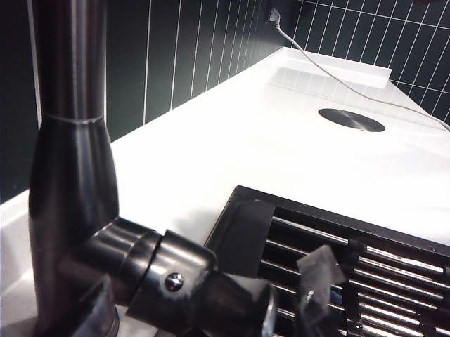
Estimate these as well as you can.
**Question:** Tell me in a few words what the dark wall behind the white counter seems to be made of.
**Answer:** Glossy tiles, by the look of it

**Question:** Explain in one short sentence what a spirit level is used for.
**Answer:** A spirit level shows whether a surface is truly horizontal or vertical.

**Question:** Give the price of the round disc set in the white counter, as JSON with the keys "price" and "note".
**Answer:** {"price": null, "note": "The photo doesn't show what the disc cost."}

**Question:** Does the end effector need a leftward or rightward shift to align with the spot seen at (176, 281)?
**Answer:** left

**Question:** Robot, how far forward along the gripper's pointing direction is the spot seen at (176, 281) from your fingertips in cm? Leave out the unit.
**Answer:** 3.5

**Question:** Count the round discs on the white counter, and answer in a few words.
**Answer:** One round disc

